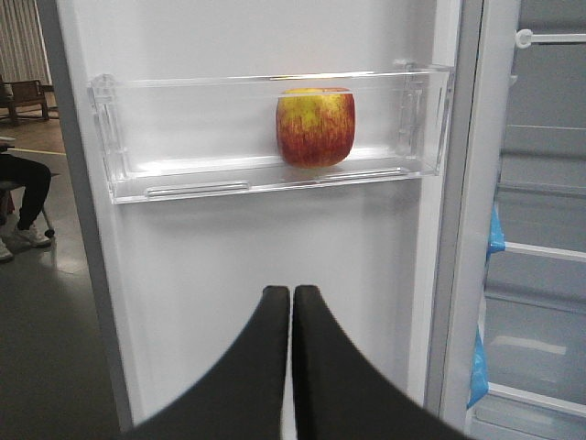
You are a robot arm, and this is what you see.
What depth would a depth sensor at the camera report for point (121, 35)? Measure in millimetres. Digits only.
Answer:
346
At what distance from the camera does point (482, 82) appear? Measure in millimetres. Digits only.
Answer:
415
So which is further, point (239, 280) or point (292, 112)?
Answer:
point (239, 280)
